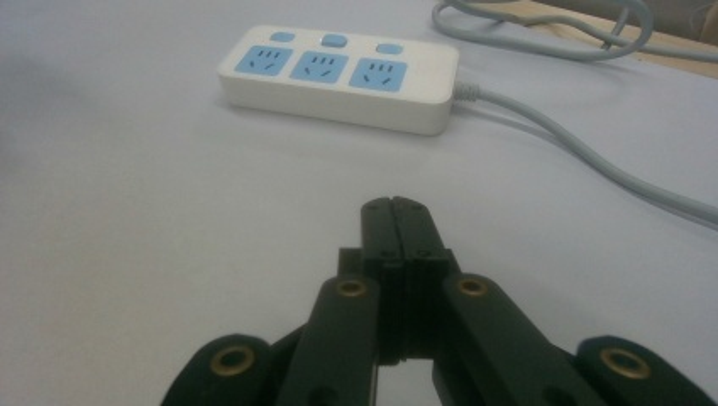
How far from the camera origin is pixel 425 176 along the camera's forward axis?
233mm

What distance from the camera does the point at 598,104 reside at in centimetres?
26.9

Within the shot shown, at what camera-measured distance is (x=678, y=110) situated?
0.859ft

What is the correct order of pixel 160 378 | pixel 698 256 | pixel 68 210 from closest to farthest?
pixel 160 378, pixel 698 256, pixel 68 210

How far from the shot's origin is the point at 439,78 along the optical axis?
0.801 ft

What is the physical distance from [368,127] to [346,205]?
0.228ft

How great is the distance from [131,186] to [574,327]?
26.7cm

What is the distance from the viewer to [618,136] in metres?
0.249

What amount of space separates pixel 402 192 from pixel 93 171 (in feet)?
0.677

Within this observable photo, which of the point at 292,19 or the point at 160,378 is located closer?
the point at 160,378

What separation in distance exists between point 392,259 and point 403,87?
0.182m

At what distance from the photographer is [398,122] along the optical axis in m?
0.249

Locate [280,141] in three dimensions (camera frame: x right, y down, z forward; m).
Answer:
(-0.054, -0.043, 0.256)

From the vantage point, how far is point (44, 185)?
240 mm

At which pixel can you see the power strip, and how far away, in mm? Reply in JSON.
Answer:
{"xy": [339, 78], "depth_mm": 248}

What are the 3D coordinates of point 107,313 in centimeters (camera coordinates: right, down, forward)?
(-12.8, 5.7, 18.7)

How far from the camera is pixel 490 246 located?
20.2 centimetres

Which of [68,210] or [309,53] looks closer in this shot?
[68,210]
